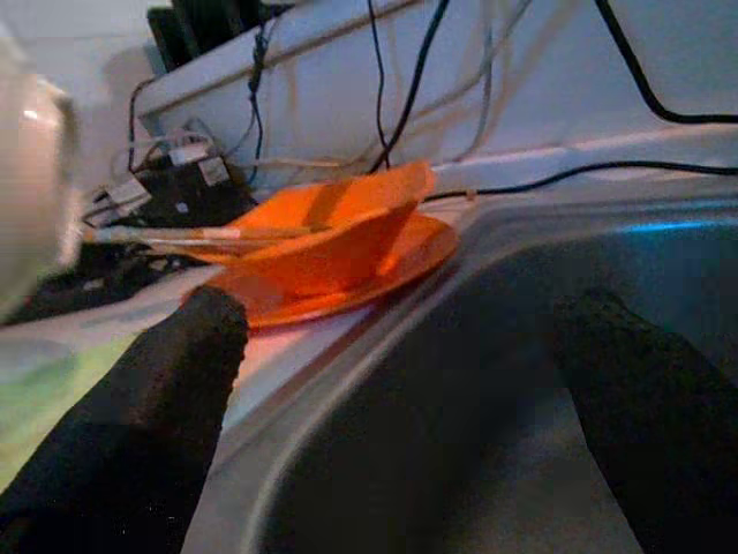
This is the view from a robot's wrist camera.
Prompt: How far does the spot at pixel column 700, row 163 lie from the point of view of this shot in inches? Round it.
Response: 13

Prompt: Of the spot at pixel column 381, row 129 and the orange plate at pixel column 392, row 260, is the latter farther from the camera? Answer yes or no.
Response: No.

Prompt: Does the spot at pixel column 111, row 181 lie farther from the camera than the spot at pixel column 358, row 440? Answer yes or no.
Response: Yes.

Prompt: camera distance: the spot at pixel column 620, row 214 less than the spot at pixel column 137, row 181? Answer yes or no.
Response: Yes.

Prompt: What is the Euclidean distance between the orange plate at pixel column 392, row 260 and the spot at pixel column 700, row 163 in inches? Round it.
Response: 9

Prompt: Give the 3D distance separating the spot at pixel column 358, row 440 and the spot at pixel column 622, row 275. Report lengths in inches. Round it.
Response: 9

